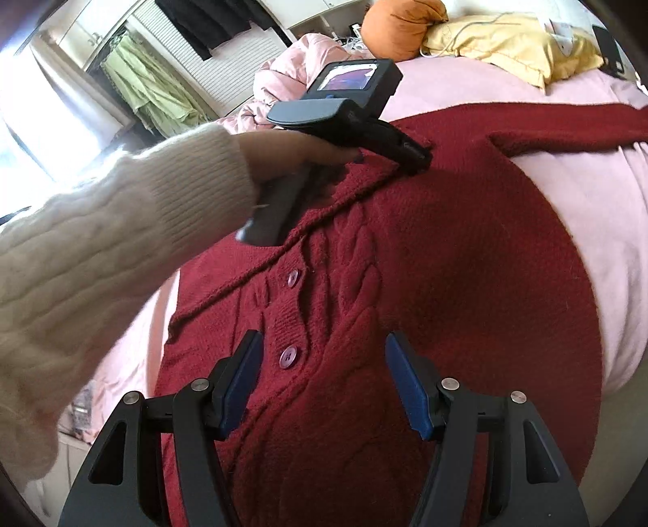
Prompt: Locate a red cardigan and estimate the distance from the camera (inches). (Use skip if it's out of view.)
Response: x=446, y=264, 6.8 inches

Prompt: From the camera's point of view, which is nearer: the surface at x=518, y=378 or the surface at x=361, y=339? Answer in a sentence.
Response: The surface at x=518, y=378 is nearer the lens.

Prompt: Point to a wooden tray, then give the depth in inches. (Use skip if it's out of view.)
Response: skip

Prompt: Depth estimate for the surface at x=367, y=222, please. Tell me briefly.
Response: Maybe 10.3 inches.

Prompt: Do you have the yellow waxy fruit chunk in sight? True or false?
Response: False.

